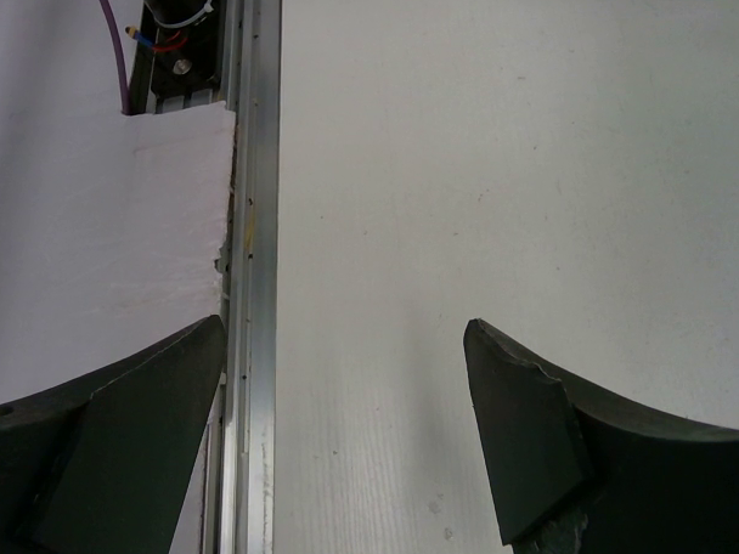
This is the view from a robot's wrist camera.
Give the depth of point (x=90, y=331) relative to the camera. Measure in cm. 37.2 cm
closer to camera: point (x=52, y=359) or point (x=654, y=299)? point (x=654, y=299)
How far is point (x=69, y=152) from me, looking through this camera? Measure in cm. 46.0 cm
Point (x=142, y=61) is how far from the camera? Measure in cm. 48.7 cm
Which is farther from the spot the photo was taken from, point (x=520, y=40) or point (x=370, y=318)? point (x=520, y=40)
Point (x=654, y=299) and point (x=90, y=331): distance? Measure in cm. 40.6 cm
